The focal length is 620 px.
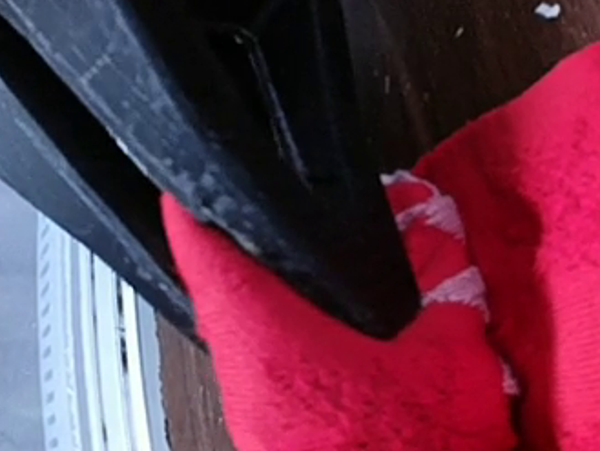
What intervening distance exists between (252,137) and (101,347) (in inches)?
7.32

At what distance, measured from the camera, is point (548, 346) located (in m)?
0.074

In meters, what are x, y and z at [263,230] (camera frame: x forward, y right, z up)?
(0.073, -0.004, -0.001)

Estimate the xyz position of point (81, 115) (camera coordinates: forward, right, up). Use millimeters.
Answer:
(82, -31, 15)

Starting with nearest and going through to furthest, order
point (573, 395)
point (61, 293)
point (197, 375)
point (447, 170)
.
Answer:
1. point (573, 395)
2. point (447, 170)
3. point (197, 375)
4. point (61, 293)

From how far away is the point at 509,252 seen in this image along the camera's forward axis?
8.2 cm

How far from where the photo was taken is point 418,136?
4.52 inches

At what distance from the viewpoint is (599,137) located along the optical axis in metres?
0.073

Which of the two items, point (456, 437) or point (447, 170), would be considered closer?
point (456, 437)

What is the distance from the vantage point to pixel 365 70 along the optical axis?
0.129 metres

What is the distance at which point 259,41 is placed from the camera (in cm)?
10.4

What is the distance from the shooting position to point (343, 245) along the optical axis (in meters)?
0.078

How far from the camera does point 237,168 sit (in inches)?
2.81

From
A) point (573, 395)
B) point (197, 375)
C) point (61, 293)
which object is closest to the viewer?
point (573, 395)

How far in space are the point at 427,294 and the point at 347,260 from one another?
0.51 inches

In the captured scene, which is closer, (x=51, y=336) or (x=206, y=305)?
(x=206, y=305)

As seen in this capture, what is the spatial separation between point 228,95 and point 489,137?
4.0 cm

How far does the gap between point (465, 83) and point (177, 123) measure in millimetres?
59

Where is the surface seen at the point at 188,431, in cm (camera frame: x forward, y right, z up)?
(17.5, -3.3, -6.1)

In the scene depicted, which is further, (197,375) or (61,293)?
(61,293)

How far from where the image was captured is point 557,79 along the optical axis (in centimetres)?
8.1

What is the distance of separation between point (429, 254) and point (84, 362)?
0.673 feet

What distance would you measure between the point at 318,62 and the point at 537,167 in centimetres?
3.8
